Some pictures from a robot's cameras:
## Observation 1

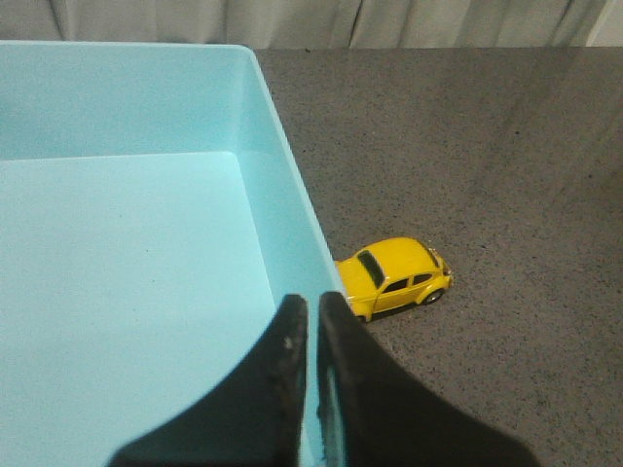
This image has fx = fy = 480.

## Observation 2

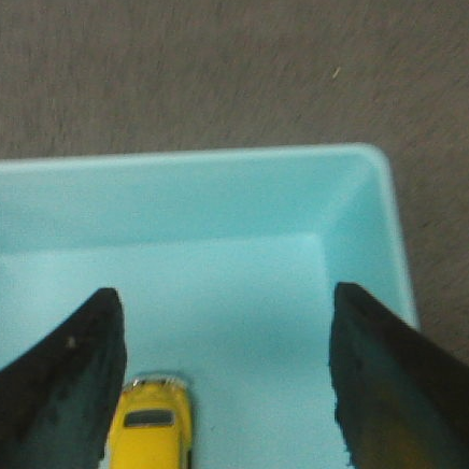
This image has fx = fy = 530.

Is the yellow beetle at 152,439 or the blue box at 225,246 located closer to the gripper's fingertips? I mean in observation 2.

The yellow beetle

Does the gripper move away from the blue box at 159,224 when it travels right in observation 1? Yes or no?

Yes

